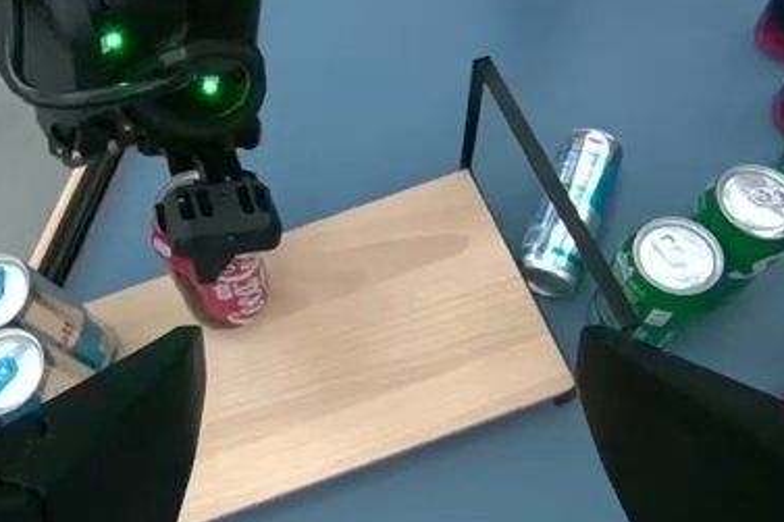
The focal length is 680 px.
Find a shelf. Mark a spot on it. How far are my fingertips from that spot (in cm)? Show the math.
Where the fingertips would meet: pixel (390, 355), depth: about 11.0 cm
Shelf: pixel (383, 308), depth: about 52.5 cm
Ahead = object depth - fingertip depth = 52.5 - 11.0 = 41.5 cm
Right of the fingertips: about 3.3 cm
Down from the fingertips: about 3.7 cm
Distance = sqrt(ahead^2 + right^2 + down^2) = sqrt(41.5^2 + 3.3^2 + 3.7^2) = 41.8 cm
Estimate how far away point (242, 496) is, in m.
0.47
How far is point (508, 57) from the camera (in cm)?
67.1
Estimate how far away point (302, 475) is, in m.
0.47
